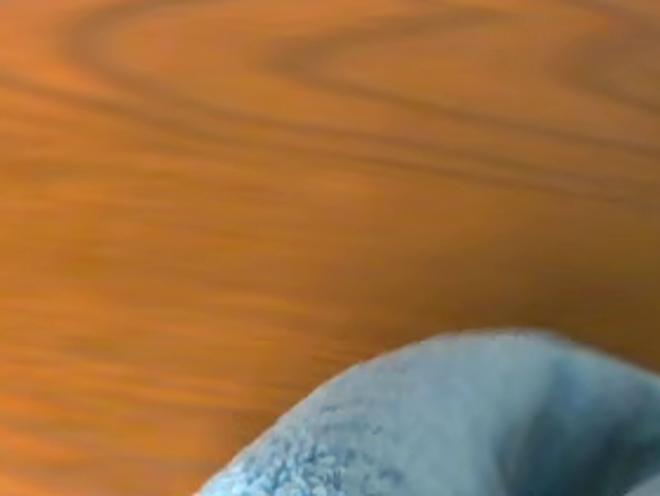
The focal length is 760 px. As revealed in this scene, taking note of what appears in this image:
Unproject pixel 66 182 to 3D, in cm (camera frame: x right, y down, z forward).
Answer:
(-11.9, -2.9, 34.3)

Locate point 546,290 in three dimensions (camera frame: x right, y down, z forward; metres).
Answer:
(0.090, 0.018, 0.321)

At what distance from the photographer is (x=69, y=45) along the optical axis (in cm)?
37.2

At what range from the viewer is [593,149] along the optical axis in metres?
0.346

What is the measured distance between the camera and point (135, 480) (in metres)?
0.292

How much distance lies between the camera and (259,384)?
0.306 meters

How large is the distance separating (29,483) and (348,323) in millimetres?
144

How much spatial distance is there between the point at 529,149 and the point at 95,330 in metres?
0.205

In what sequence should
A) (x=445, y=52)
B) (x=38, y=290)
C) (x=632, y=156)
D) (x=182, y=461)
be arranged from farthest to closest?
(x=445, y=52), (x=632, y=156), (x=38, y=290), (x=182, y=461)

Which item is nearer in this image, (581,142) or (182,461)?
(182,461)

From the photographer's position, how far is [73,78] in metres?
0.364

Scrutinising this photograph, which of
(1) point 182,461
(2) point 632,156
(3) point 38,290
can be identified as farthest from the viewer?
(2) point 632,156

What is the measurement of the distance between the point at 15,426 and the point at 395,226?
179 mm

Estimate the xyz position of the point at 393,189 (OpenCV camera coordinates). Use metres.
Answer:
(0.027, -0.025, 0.340)

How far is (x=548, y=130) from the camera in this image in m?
0.350

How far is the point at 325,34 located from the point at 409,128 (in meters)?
0.065

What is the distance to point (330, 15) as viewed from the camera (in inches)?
14.80

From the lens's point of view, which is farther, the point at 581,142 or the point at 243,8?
the point at 243,8

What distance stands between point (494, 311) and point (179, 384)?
0.133m

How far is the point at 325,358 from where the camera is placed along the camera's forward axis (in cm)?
31.0

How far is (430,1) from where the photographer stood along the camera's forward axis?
37.8cm

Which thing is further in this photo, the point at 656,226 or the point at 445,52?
the point at 445,52

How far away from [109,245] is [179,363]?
6.3 cm
